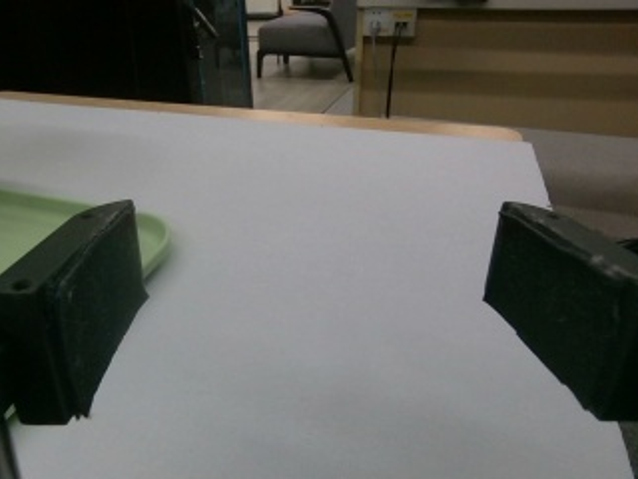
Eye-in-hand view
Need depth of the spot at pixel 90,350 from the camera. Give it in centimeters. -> 7.5
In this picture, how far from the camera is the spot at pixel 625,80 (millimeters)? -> 1314
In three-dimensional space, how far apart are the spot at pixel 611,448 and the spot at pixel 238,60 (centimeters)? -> 185.0
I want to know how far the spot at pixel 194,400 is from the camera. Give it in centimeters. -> 17.3
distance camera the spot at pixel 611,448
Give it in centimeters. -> 15.5
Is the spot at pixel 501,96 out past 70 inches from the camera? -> No
